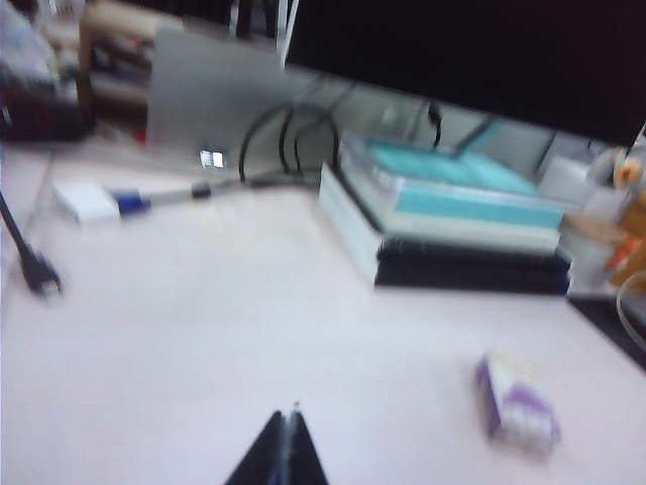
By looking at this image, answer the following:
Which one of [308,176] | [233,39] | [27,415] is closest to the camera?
[27,415]

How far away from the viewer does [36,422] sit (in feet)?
0.871

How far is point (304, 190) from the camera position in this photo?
659 mm

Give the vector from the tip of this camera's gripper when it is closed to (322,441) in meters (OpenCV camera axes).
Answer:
(0.003, 0.095, 0.215)

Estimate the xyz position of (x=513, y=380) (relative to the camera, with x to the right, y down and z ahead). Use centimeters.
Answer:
(14.8, 11.2, 37.6)

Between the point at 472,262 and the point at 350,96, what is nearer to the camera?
the point at 472,262

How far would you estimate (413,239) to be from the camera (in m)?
0.508

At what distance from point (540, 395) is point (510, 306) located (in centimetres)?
18.2

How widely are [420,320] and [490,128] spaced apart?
301 mm

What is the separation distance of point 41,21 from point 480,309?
2.410 ft

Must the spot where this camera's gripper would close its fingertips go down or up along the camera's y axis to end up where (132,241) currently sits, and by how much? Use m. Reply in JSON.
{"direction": "up", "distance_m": 0.040}

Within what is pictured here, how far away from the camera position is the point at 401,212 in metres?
0.506

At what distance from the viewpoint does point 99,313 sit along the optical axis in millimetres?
349

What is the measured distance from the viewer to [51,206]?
44.7 cm

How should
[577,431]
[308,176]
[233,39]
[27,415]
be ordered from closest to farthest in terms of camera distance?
[27,415], [577,431], [233,39], [308,176]

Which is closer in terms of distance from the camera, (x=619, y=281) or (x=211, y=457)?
(x=211, y=457)

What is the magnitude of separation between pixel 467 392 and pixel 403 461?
4.13 inches

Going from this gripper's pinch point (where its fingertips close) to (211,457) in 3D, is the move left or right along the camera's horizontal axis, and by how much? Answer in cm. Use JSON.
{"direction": "left", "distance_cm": 6.3}

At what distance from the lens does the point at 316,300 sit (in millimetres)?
441

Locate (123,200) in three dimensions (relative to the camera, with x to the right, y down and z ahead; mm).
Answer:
(-212, -44, 468)

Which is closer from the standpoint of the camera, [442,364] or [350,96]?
[442,364]

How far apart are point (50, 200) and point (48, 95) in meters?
0.181

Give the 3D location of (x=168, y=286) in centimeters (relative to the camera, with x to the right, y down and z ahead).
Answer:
(-14.1, 3.7, 39.7)

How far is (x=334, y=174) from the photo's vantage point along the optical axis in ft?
2.019

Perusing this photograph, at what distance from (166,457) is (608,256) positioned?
586mm

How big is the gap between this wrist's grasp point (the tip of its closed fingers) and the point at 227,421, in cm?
22.9

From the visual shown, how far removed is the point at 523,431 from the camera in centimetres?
34.8
